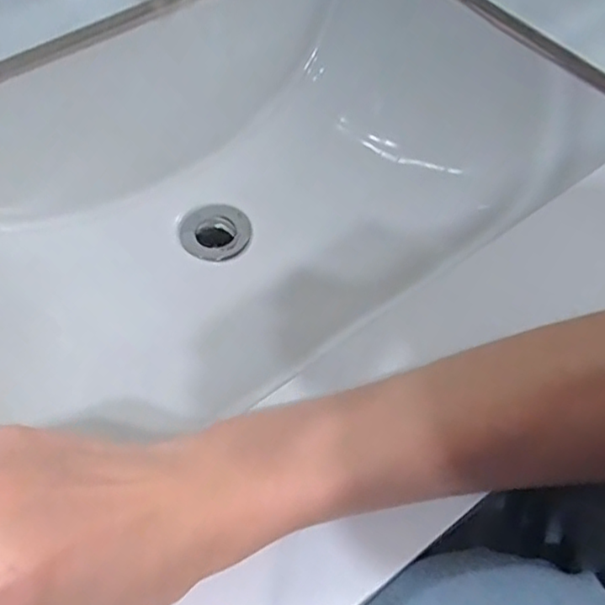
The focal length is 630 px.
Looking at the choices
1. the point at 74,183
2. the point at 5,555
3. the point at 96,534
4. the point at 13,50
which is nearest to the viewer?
the point at 5,555

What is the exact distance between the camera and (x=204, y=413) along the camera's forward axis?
380 millimetres

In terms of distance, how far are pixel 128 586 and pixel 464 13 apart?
439mm

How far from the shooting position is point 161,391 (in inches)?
15.83

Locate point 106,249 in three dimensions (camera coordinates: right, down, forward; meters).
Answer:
(-0.157, -0.042, 0.498)

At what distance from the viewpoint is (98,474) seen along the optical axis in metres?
0.208

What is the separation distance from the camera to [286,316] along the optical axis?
0.440 m

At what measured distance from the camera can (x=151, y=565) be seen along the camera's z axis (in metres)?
0.201

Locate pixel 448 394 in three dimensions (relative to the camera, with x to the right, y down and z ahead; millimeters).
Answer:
(56, 35, 240)

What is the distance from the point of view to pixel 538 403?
0.751 feet

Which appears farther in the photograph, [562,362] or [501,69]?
[501,69]

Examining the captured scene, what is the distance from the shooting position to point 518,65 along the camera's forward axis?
45.6 centimetres

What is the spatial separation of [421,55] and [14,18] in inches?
12.03

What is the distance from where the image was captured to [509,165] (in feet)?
1.493

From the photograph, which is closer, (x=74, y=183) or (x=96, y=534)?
(x=96, y=534)

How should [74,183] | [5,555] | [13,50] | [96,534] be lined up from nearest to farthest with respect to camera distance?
[5,555]
[96,534]
[13,50]
[74,183]

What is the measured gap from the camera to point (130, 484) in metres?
0.211

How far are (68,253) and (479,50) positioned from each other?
0.347m

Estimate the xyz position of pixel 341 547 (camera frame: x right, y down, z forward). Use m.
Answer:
(0.015, 0.099, 0.253)

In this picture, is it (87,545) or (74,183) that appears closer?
(87,545)

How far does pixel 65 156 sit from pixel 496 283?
0.344m

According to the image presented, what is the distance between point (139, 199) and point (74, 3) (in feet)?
0.494

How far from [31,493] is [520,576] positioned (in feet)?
0.602
